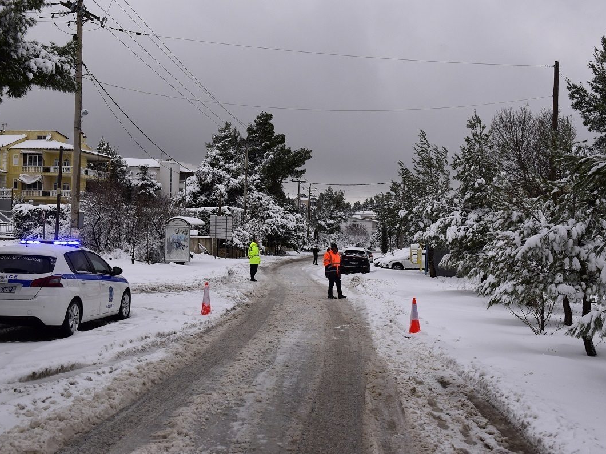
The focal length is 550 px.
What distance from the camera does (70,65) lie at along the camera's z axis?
8731 mm

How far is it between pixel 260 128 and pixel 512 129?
3311 cm

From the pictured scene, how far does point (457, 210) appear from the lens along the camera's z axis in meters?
24.2

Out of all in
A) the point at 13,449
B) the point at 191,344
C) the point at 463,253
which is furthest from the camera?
the point at 463,253

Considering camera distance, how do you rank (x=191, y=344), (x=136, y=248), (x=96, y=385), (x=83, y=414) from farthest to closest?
(x=136, y=248) > (x=191, y=344) > (x=96, y=385) > (x=83, y=414)

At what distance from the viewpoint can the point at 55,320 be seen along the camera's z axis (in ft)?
28.5

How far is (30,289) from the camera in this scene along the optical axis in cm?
856

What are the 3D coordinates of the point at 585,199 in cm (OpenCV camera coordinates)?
(449, -45, 873)

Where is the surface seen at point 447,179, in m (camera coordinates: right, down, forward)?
(6.81, -2.27, 25.85)

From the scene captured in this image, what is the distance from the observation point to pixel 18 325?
8614 mm

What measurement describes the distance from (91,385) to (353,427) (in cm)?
321

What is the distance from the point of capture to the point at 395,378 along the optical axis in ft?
24.0

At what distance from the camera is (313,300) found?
16769 mm

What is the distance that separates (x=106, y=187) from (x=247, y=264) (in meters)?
12.5

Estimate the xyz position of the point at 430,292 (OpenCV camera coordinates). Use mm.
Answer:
(4665, 2413, 20092)

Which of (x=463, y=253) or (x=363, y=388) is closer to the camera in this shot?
(x=363, y=388)

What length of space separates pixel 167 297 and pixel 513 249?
31.9 ft

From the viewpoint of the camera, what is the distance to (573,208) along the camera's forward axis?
30.2 ft

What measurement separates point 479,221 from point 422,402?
1807 centimetres

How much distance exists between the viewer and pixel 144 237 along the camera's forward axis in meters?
31.4

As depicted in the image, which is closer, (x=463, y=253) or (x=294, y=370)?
(x=294, y=370)

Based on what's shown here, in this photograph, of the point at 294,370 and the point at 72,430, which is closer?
the point at 72,430

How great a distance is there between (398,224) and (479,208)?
5.48 m
